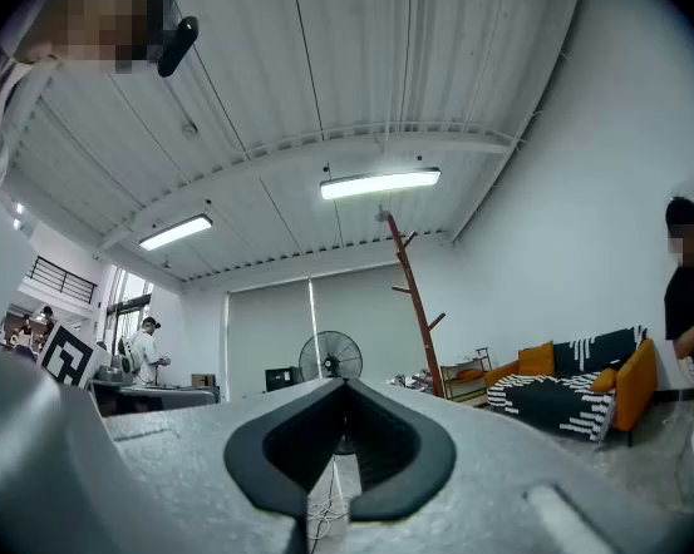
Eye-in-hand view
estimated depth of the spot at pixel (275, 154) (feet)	5.0
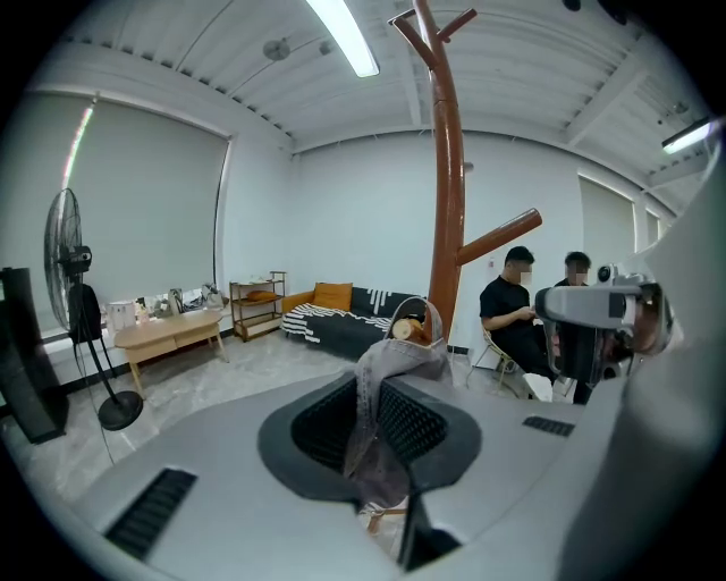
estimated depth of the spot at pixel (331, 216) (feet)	7.2
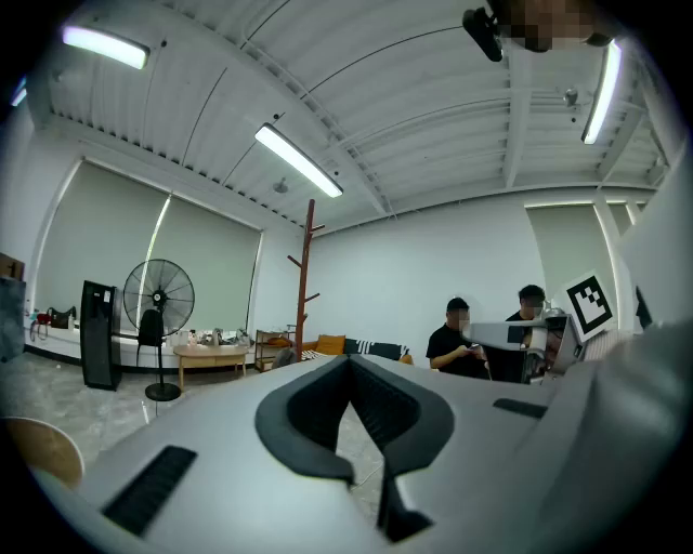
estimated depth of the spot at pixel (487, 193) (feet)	5.5
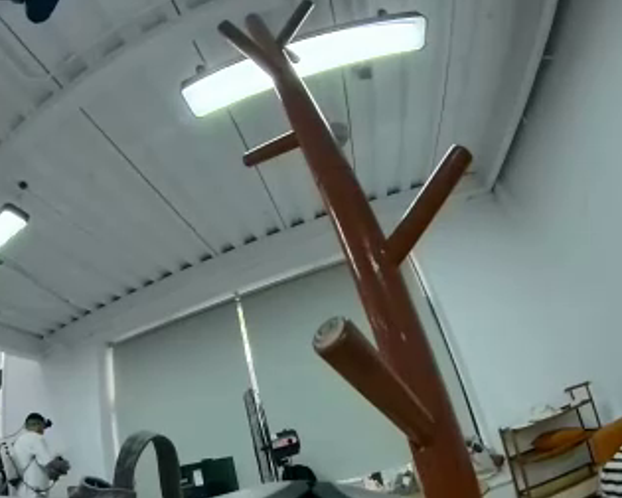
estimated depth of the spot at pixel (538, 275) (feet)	7.2
